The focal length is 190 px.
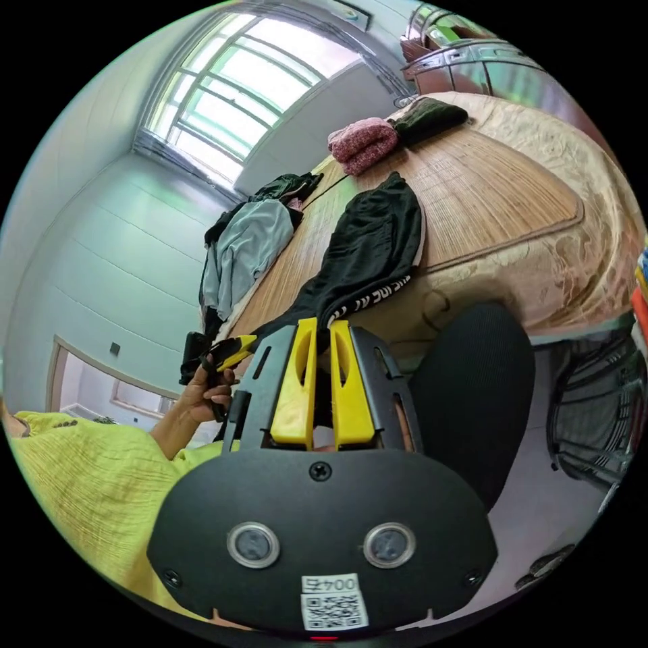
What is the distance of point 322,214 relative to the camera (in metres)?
0.702

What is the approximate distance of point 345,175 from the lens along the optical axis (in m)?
0.723

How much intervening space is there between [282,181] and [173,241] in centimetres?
182.0

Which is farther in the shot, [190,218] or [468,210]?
[190,218]

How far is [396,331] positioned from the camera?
0.317 m

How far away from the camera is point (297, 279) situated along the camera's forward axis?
1.939ft

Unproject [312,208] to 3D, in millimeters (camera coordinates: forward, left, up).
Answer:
(833, 48, 595)

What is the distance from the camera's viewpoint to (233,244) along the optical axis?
0.901 meters

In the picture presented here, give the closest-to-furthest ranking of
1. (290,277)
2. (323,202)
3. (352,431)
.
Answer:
(352,431) → (290,277) → (323,202)

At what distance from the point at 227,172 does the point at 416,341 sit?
326.8 cm

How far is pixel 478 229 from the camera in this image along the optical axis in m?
0.214

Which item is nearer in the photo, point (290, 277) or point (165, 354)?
point (290, 277)

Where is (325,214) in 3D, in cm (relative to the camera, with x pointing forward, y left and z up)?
(68.0, -1.3, 45.1)

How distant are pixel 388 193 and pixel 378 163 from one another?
0.452 metres

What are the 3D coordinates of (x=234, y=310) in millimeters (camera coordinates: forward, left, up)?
(935, 462, 90)

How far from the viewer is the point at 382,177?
1.652 feet

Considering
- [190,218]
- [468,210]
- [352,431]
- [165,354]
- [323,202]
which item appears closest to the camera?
[352,431]

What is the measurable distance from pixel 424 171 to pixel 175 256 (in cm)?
259.0

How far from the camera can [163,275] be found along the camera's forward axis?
170.4cm

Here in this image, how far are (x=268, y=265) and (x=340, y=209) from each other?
0.429 m

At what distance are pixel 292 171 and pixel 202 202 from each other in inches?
54.92

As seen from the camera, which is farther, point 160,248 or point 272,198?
point 160,248

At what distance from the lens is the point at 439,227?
276 millimetres
